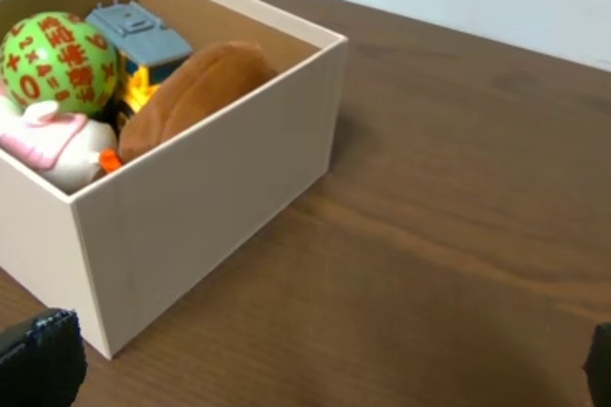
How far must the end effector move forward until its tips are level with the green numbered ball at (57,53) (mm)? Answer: Around 223 mm to go.
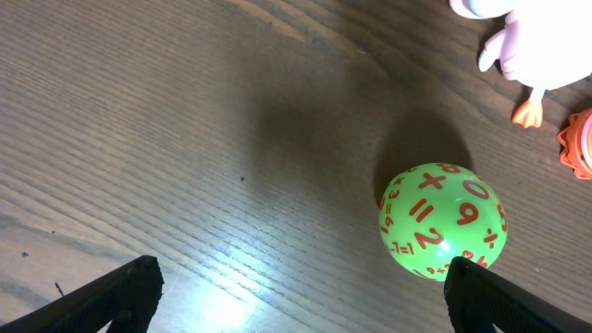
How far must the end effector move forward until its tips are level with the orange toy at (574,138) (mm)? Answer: Around 114 mm to go.
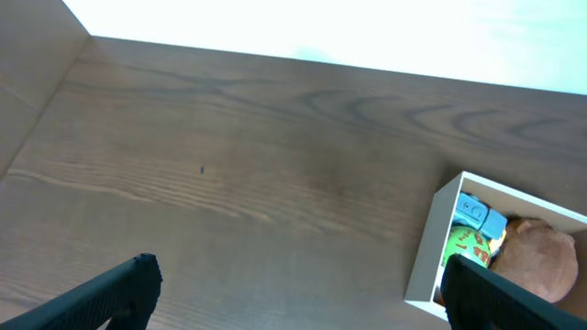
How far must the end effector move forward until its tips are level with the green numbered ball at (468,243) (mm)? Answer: Around 233 mm to go.
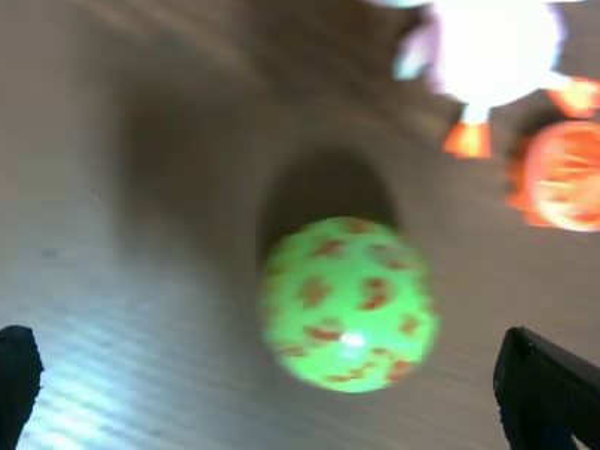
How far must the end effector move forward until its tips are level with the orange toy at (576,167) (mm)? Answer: Around 132 mm to go.
